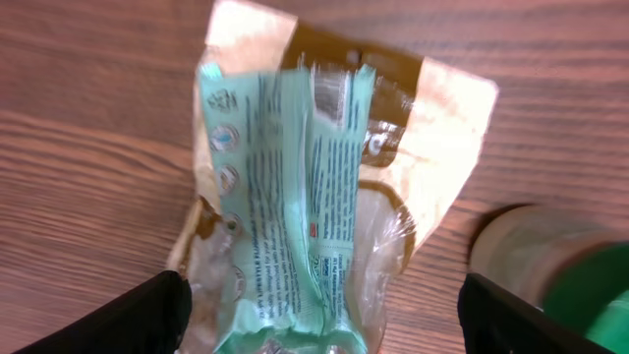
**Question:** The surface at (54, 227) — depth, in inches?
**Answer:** 7.5 in

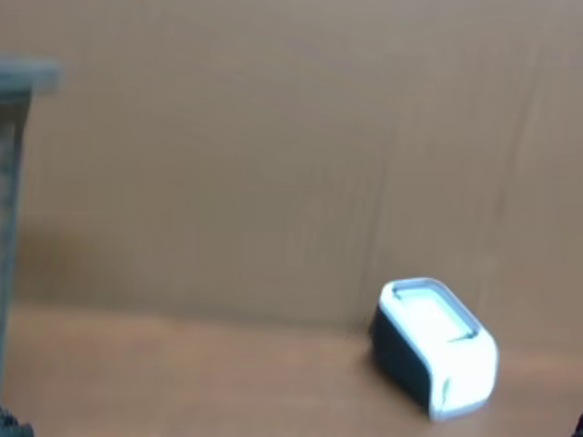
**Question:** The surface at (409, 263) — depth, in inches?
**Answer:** 26.3 in

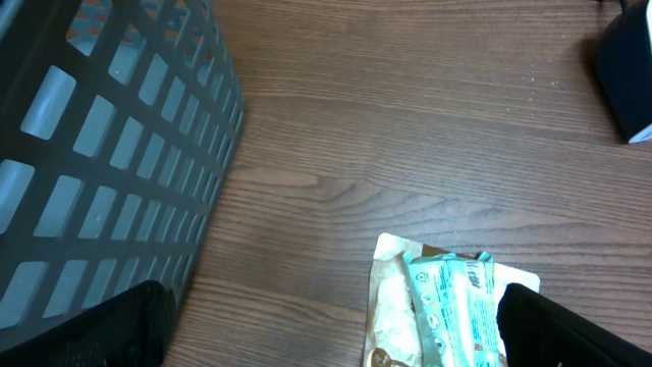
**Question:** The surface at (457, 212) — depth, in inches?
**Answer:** 13.1 in

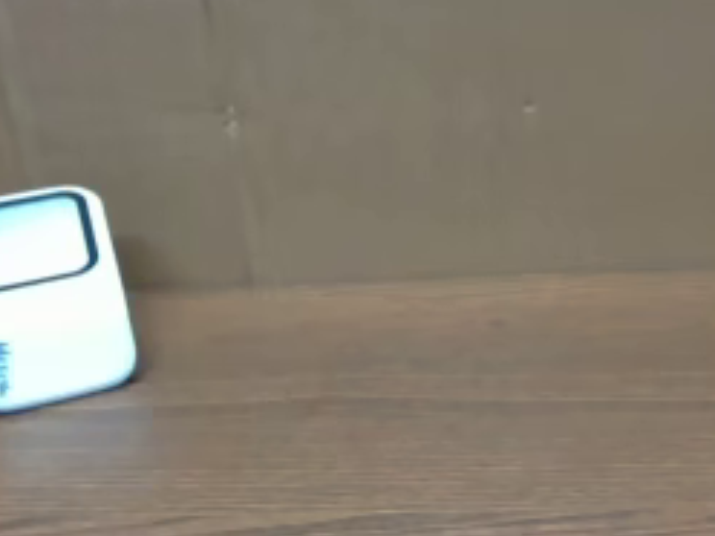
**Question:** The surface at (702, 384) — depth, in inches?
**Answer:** 18.8 in

